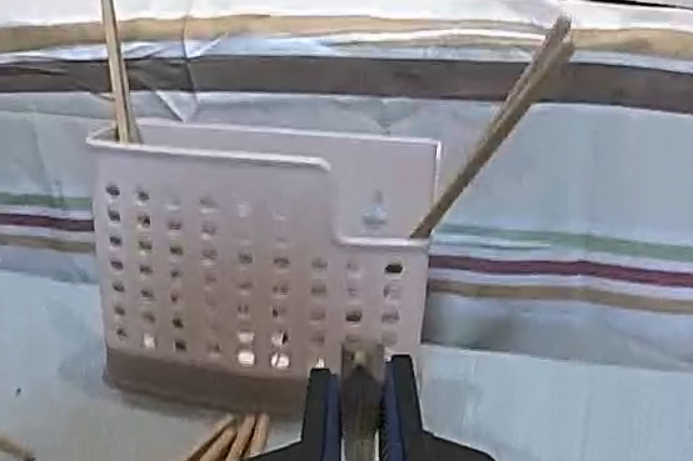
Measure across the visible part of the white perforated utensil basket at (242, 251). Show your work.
Physical size ≈ 18.2 cm
Edges: (96, 259), (426, 280)
Size in the image = √((426 − 96)² + (280 − 259)²) = 331 px
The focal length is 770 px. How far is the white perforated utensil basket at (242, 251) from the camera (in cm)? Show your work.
Depth = focal length × physical size / size in the image = 770 × 18.2 / 331 = 42.3 cm
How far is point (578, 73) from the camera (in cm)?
52.2
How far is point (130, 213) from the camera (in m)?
0.396
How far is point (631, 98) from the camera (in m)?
0.519
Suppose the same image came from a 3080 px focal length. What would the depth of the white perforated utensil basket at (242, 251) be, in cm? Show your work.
Depth = focal length × physical size / size in the image = 3080 × 18.2 / 331 = 169.4 cm
